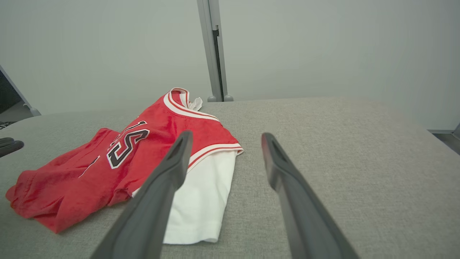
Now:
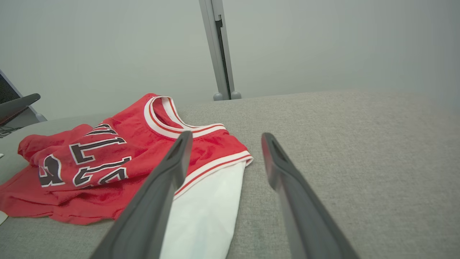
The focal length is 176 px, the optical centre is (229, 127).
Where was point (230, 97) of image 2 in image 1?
[223, 99]
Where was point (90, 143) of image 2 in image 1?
moved
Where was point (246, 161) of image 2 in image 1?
[238, 151]
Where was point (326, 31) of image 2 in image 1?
[311, 45]
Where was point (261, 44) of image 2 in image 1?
[253, 54]
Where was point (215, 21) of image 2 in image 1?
[212, 31]
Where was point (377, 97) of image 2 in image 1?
[347, 104]
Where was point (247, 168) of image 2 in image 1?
[237, 156]
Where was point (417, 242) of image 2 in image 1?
[362, 210]
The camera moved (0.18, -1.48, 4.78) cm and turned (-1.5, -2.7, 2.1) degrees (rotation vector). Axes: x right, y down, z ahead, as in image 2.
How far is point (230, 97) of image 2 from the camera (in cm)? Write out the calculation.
Same point in image 1: (223, 99)
Lens distortion: small
Corrected for the turn = (223, 99) rotated by (1.5, 2.7, -2.1) degrees = (230, 94)
Disparity in y = 94 − 97 = -3 px, too small to triangulate
Estimated depth ≈ 69.1 cm
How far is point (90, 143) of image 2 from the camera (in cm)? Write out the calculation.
Same point in image 1: it moved, so can't triangulate
Estimated depth ≈ 21.2 cm
